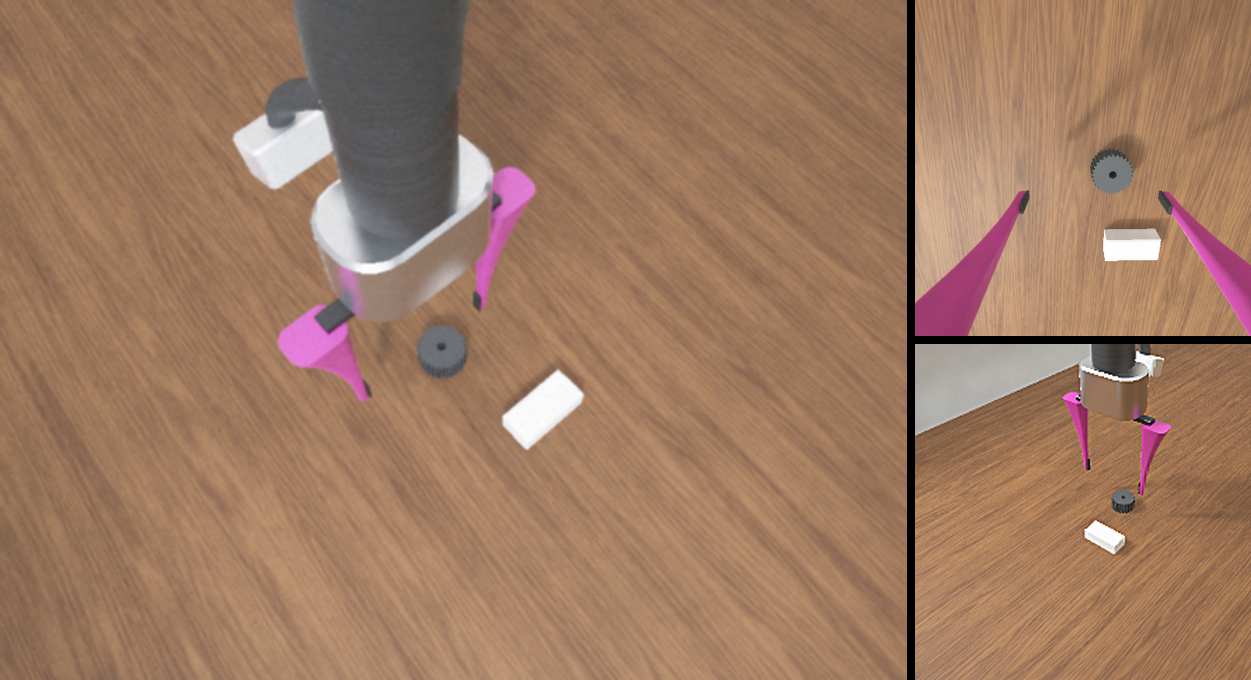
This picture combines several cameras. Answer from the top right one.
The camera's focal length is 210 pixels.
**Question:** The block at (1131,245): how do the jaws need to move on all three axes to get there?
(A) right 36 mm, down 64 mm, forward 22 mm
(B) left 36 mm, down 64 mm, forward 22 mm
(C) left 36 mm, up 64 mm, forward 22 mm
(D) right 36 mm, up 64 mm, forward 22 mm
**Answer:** (A) right 36 mm, down 64 mm, forward 22 mm

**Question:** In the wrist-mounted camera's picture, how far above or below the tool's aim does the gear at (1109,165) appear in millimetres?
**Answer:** Up 11 mm.

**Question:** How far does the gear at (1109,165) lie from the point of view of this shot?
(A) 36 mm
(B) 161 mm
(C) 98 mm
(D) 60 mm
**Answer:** (B) 161 mm

